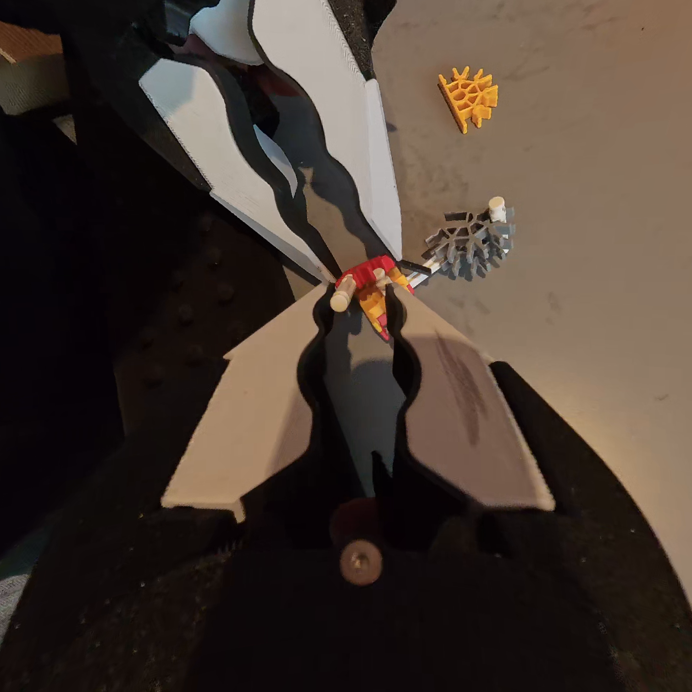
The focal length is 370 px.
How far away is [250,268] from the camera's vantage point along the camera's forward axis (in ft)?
0.59

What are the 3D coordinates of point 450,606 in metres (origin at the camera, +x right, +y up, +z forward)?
(0.014, -0.033, 0.048)

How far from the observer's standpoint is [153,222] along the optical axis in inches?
8.07

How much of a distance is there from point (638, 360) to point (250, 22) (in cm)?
18.4

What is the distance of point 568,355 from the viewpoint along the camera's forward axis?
14.9 cm

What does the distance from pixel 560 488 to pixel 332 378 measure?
0.398ft

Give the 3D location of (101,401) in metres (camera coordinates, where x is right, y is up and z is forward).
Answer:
(-0.159, -0.034, 0.253)

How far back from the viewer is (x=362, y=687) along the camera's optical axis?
4.3 centimetres

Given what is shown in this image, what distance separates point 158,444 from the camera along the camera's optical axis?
0.08 m

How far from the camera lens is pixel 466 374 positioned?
0.295ft

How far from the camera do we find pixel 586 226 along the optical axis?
15.7 centimetres

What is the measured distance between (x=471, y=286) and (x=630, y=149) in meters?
0.10

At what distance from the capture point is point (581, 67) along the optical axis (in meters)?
0.17

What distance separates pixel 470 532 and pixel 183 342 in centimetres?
16.1

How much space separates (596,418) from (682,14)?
0.20 metres

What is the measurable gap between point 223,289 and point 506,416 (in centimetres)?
14.6

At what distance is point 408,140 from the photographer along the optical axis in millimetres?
193

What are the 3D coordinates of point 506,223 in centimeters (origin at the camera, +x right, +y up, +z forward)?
(6.5, 5.1, 14.4)
